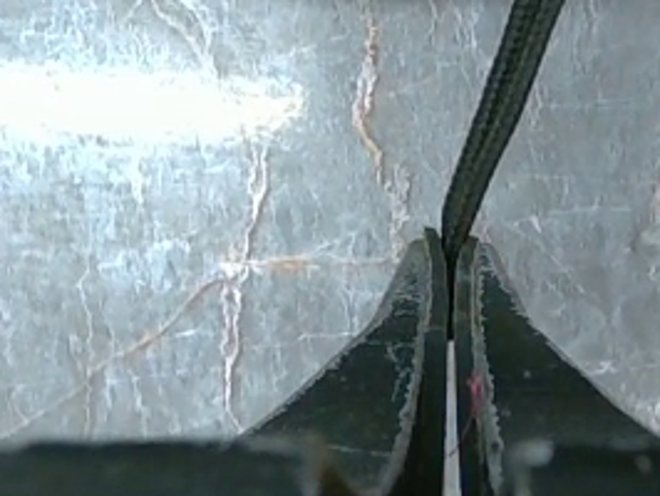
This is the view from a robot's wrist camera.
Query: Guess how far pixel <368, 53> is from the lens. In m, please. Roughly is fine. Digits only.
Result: 0.23
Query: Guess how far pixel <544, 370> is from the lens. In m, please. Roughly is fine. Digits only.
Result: 0.10
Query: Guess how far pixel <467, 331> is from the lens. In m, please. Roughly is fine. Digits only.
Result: 0.11
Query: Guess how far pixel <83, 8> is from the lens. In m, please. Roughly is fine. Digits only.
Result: 0.23
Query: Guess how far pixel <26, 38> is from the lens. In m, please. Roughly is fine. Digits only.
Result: 0.23
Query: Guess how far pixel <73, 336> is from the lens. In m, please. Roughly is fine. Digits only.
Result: 0.25
